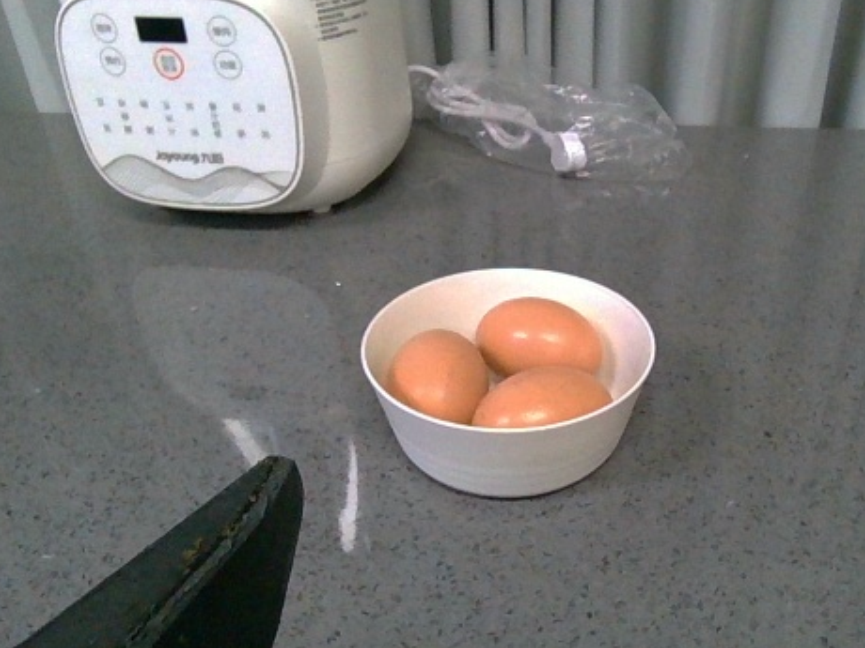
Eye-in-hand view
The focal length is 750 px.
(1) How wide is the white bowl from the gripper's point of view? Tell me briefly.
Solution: Approximately 10.8 cm.
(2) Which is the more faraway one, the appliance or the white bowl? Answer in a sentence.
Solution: The appliance lies farther out.
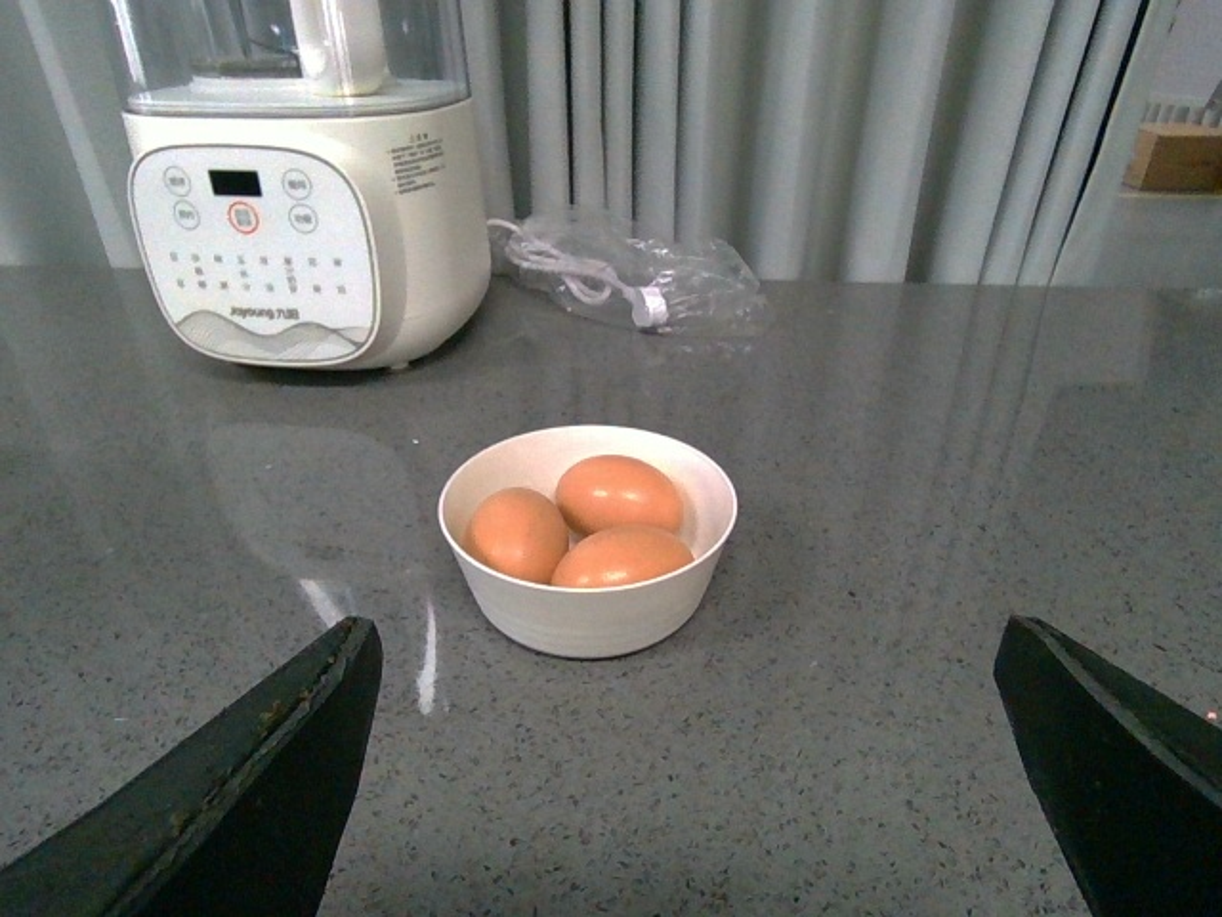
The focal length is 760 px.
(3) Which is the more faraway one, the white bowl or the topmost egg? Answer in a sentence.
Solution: The topmost egg lies farther out.
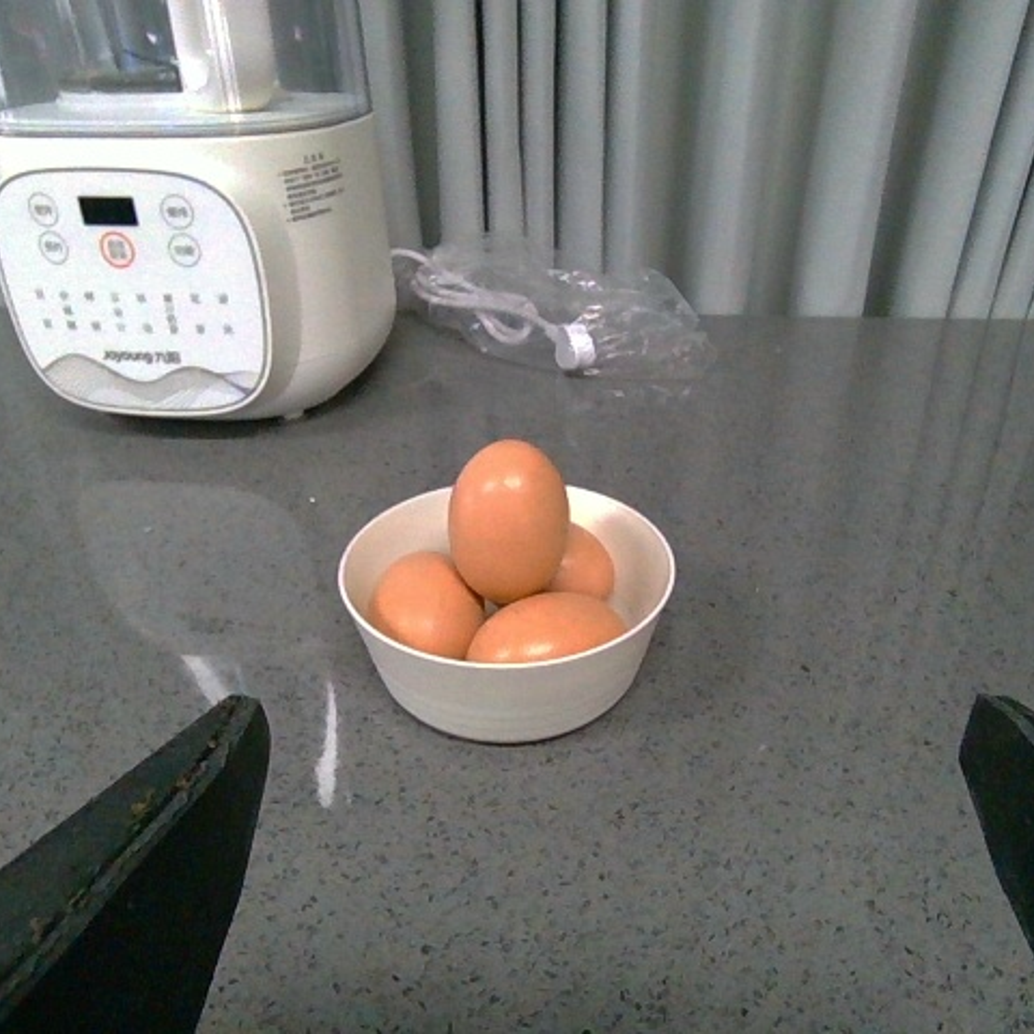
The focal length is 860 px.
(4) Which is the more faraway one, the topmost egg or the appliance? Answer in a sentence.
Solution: The appliance lies farther out.
